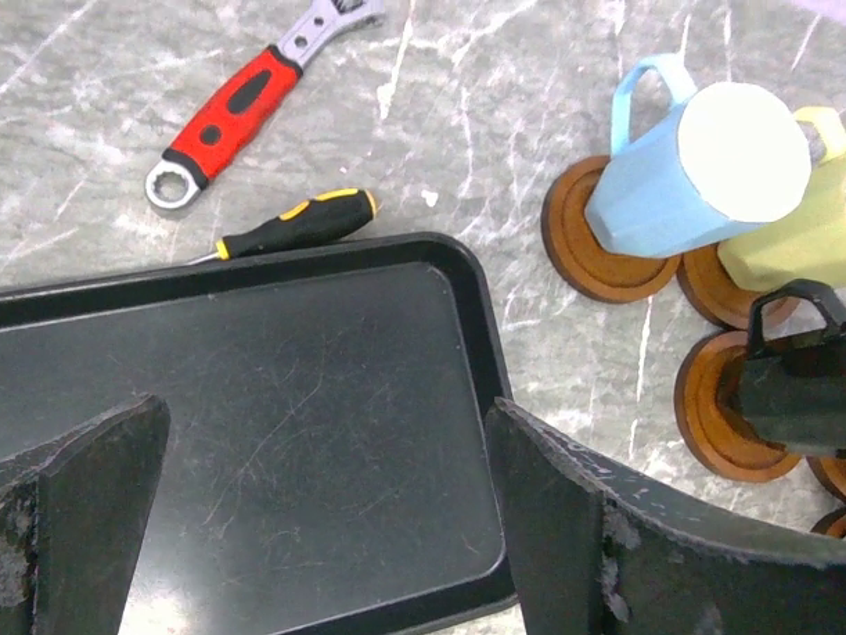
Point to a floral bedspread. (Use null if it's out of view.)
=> null
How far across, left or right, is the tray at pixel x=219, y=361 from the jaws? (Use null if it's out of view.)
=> The left/right displacement of the tray at pixel x=219, y=361 relative to the tool tip is 0.08 meters left.
